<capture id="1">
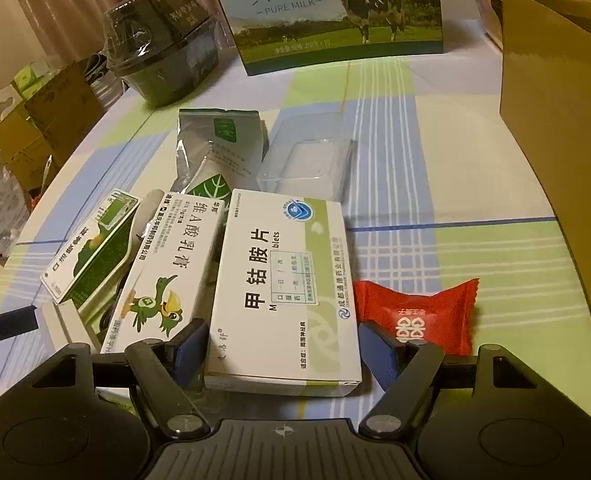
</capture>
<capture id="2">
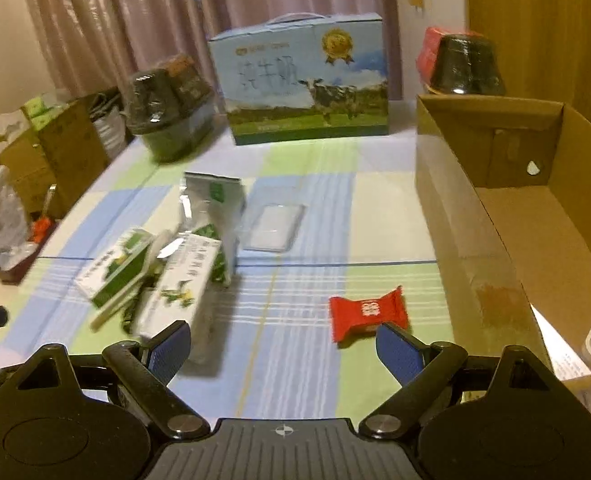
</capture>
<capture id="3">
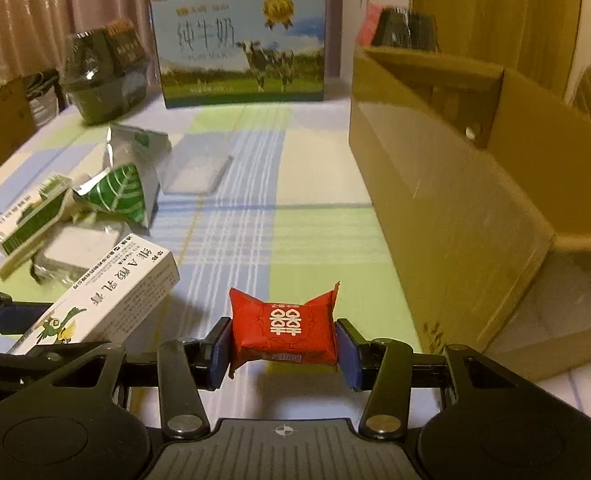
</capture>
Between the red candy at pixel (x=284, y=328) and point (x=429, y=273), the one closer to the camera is the red candy at pixel (x=284, y=328).
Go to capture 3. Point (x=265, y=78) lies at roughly 20 in from the camera.
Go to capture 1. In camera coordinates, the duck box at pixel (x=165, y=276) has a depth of 6 in.
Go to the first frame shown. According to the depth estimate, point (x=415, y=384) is 3 in from the camera.
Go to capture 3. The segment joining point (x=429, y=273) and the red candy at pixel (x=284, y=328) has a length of 4 in.
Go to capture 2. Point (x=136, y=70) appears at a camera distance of 54 in.
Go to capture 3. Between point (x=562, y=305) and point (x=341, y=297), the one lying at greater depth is point (x=341, y=297).
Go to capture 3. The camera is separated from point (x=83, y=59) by 16 in.
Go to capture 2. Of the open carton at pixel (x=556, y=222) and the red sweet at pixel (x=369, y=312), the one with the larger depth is the open carton.
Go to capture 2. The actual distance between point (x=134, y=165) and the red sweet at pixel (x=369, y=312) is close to 22 in.
